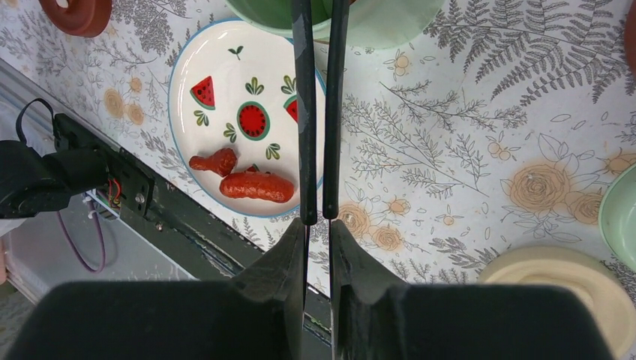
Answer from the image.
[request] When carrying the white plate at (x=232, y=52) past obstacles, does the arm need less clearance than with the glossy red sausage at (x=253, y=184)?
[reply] no
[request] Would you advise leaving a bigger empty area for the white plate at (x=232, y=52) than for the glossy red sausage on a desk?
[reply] yes
